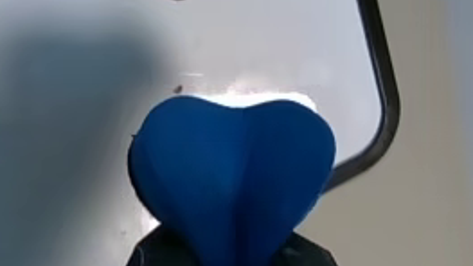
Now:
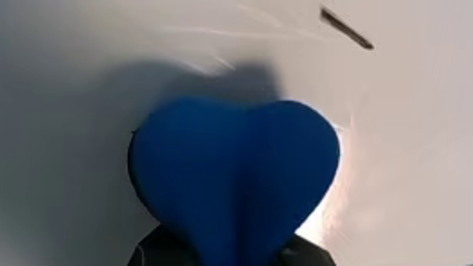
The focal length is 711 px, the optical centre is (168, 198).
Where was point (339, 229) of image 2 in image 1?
hidden
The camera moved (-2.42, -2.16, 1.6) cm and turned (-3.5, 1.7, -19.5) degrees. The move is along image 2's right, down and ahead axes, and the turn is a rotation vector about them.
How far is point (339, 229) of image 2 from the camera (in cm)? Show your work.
In image 1: hidden, so can't triangulate
Estimated depth ≈ 15.8 cm
